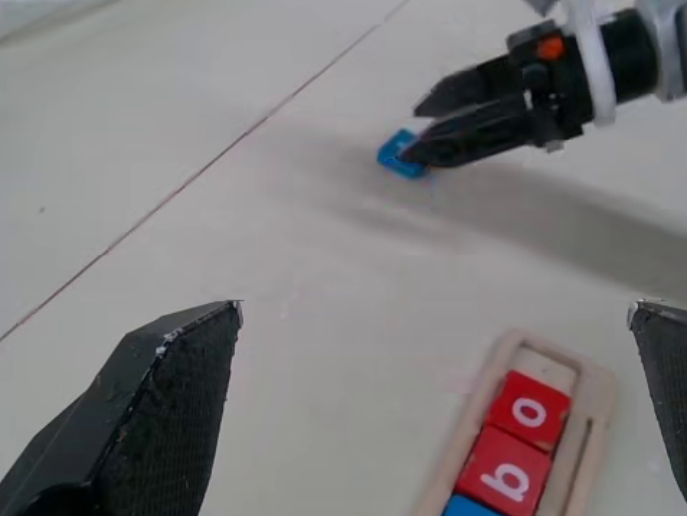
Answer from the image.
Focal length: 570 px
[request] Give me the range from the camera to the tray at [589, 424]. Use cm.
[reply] Approx. 24.8 cm.
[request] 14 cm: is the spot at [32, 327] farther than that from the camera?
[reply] Yes.
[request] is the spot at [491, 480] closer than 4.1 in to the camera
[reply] No.
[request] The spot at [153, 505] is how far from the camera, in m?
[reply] Approx. 0.069 m.
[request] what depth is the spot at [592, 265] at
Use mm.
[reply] Approx. 317 mm.
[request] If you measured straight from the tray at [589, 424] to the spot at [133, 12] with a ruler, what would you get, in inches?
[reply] Approx. 17.5 in.
